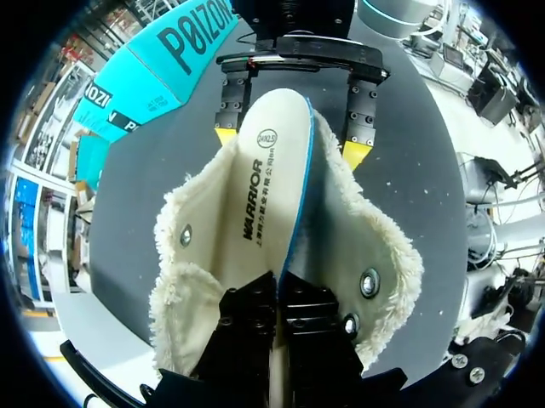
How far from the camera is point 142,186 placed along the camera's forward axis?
0.677 ft

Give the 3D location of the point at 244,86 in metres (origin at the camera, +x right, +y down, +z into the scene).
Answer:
(-0.025, -0.093, 0.112)

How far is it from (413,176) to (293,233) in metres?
0.14

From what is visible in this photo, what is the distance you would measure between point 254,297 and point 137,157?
298 millimetres

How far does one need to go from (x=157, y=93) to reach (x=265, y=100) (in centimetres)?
20.7

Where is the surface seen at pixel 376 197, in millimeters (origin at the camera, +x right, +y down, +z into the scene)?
(87, -10, 141)

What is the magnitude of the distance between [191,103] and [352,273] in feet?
0.97

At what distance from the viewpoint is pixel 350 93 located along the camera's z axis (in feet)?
0.33

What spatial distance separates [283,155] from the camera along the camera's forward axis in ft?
0.34

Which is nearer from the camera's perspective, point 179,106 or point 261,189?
point 261,189

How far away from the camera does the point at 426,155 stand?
136mm

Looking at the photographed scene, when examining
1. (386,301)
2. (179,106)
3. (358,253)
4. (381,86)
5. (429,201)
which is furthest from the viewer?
(179,106)

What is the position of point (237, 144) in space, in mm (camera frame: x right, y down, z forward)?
(-29, -46, 121)

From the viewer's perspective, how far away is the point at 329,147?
10.2 centimetres

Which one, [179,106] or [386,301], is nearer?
[386,301]

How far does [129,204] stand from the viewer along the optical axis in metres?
0.21

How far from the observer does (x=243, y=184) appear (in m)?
0.11

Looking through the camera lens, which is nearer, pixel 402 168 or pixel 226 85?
pixel 226 85

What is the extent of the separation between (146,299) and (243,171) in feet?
0.72

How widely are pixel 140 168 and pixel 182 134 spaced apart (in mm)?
93

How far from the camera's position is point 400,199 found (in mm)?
135

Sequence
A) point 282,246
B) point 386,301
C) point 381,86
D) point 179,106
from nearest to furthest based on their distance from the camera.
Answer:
point 386,301, point 282,246, point 381,86, point 179,106

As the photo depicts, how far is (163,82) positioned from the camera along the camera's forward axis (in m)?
0.17
